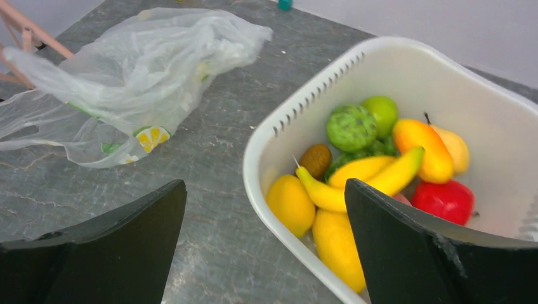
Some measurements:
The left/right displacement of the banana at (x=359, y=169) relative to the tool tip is 4.8in to the right.
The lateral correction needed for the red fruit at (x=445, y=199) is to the right.
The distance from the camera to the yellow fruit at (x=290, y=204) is 14.1in.
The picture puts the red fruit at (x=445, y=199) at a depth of 13.8in.
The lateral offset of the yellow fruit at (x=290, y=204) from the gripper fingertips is 1.2in to the right.
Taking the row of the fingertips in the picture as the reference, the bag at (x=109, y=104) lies above it.
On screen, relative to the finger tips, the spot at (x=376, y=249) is lower.
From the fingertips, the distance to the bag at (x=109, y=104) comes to 9.4in.
